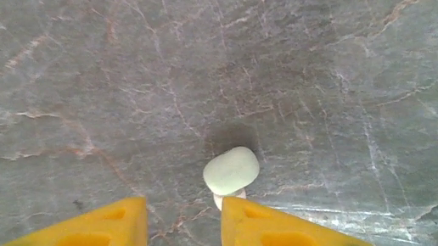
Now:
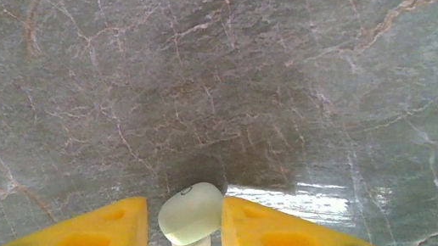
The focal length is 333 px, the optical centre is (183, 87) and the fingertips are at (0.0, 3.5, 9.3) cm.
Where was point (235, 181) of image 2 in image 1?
[268, 147]
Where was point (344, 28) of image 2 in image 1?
[358, 19]
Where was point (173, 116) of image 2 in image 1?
[218, 92]
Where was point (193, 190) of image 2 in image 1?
[232, 152]
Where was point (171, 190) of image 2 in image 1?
[215, 154]
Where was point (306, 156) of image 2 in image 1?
[328, 127]
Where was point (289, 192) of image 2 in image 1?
[313, 158]
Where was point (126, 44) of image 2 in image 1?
[183, 34]
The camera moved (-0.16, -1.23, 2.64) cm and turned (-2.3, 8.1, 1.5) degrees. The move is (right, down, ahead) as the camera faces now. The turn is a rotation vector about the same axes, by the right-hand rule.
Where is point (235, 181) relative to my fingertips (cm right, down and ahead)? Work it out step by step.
Same point in image 1: (268, 147)
Lens distortion: small
Without the rotation = (268, 147) rotated by (2.3, -8.1, -1.5) degrees = (220, 130)
Disparity in y = 130 - 181 = -51 px
Pixels from centre = 130 - 87 = 43 px
Depth = (focal length · move down - pixels from centre · move ahead) / disparity = (333 · (-1.23) - 43 · 2.64) / (-51) = (-409.59 - 113.52) / (-51) = -523.11 / (-51) = 10.3 cm
Right of the camera = (x - centre x) · depth / focal length = (235 - 183) · 10.3 / 333 = 1.6 cm
Down from the camera = (y - centre y) · depth / focal length = (181 - 87) · 10.3 / 333 = 2.9 cm
From the fingertips = (right, down, depth) - fingertips = (1.6, 2.9, 10.3) - (0.0, 3.5, 9.3) = (1.6, -0.6, 1.0) cm
Between the fingers? maybe
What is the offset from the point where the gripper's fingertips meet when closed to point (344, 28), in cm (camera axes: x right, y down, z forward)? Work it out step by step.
Same point in image 1: (358, 19)
Lens distortion: small
Without the rotation = (358, 19) rotated by (2.3, -8.1, -1.5) degrees = (301, 6)
Disparity in x = 301 - 344 = -43 px
Pixels from centre = 301 - 183 = 118 px
Depth = (focal length · move right - pixels from centre · move ahead) / disparity = (333 · (-0.16) - 118 · 2.64) / (-43) = (-53.28 - 311.52) / (-43) = -364.8 / (-43) = 8.5 cm
Right of the camera = (x - centre x) · depth / focal length = (344 - 183) · 8.5 / 333 = 4.1 cm
Down from the camera = (y - centre y) · depth / focal length = (28 - 87) · 8.5 / 333 = -1.5 cm
From the fingertips = (right, down, depth) - fingertips = (4.1, -1.5, 8.5) - (0.0, 3.5, 9.3) = (4.1, -5.0, -0.8) cm
Between the fingers? no
